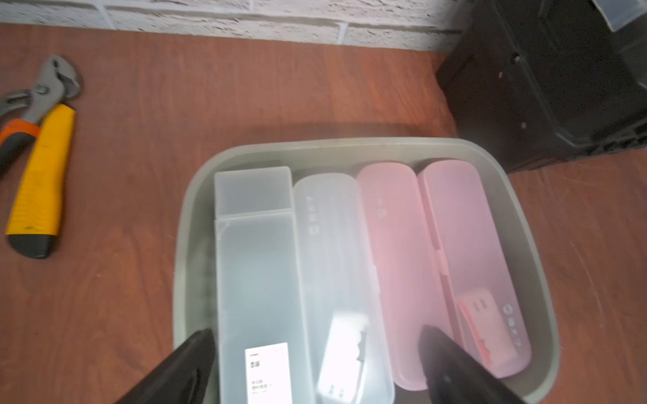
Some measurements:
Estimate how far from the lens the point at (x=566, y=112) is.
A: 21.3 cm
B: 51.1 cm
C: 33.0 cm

A

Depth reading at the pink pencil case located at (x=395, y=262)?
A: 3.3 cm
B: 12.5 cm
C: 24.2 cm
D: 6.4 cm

C

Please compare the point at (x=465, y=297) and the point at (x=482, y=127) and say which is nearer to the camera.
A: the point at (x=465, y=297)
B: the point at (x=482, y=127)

A

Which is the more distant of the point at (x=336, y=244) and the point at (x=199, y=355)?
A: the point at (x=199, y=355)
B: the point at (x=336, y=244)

B

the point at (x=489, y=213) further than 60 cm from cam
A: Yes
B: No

B

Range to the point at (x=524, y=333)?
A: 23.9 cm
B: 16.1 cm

A

